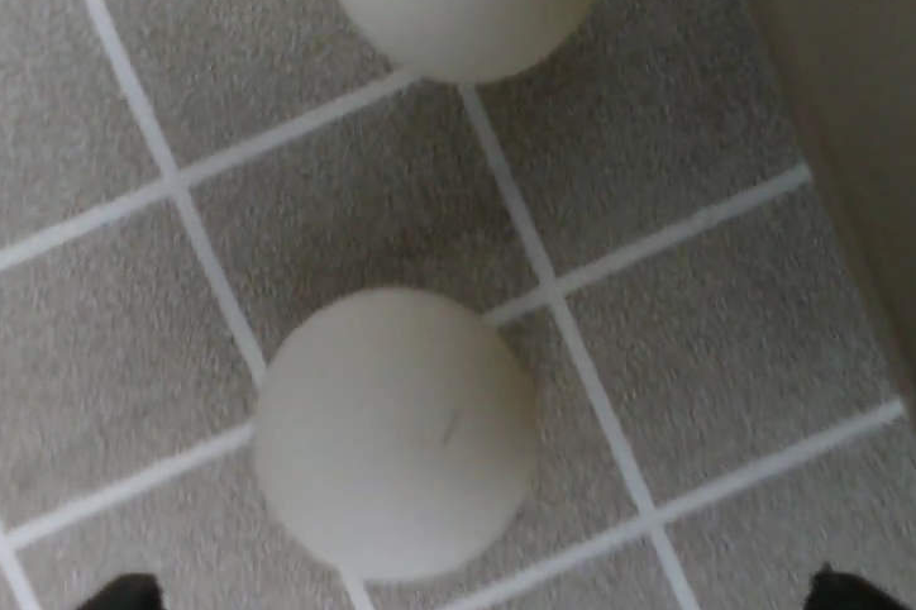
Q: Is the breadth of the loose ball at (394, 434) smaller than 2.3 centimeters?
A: no
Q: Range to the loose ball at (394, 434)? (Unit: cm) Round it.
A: 15 centimeters
